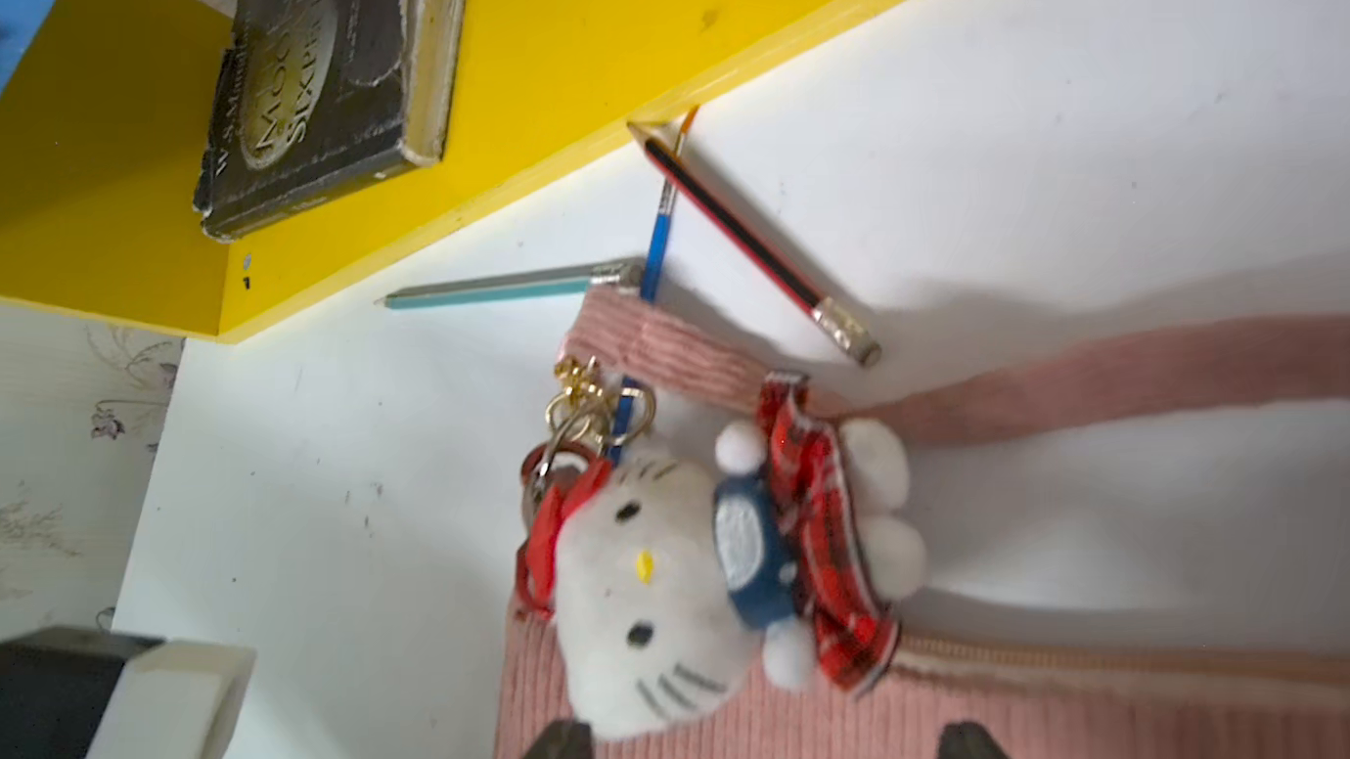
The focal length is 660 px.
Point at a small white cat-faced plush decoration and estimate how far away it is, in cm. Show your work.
Location: (682, 574)
Opposite edges: (561, 649), (907, 492)
Size in the image = √((907 − 561)² + (649 − 492)²) = 380 px
Physical size ≈ 7.7 cm
Depth = focal length × physical size ÷ size in the image = 660 × 7.7 ÷ 380 = 13.4 cm
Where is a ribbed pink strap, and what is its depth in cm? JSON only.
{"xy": [1256, 358], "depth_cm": 12.4}
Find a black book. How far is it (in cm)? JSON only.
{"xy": [330, 113], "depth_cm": 30.9}
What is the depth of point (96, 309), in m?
0.349
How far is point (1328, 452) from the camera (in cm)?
11.8
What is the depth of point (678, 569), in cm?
13.2
